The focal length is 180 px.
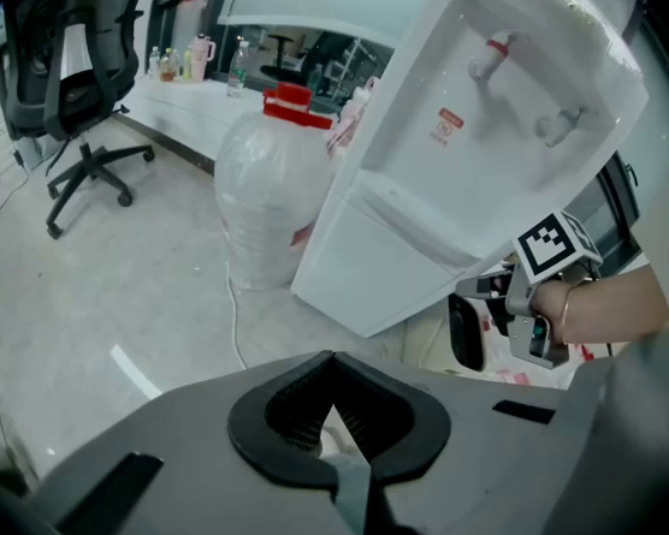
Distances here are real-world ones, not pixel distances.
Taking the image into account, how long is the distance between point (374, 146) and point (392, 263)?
204 millimetres

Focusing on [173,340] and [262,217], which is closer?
[262,217]

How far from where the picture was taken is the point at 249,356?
1.415ft

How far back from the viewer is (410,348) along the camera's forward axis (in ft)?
1.858

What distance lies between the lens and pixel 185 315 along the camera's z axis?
0.415 m

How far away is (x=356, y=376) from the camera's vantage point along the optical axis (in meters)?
0.081

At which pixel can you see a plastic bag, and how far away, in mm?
(270, 186), 276 mm

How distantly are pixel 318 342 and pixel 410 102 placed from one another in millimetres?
577

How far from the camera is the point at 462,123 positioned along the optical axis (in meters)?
0.166

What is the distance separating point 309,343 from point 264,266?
0.260 m

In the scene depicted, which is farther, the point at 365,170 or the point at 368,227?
the point at 368,227

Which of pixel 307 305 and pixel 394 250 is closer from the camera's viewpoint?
pixel 394 250

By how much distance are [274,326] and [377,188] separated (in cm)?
45.3

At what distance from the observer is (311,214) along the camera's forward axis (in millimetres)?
389

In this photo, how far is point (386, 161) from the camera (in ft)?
0.783

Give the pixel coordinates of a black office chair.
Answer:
(77, 90)

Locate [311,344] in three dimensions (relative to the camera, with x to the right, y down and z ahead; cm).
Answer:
(-6.8, 22.9, 51.2)

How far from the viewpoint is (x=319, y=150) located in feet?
1.011

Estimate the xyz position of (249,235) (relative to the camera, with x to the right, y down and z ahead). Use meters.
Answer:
(-0.181, -0.069, 0.362)
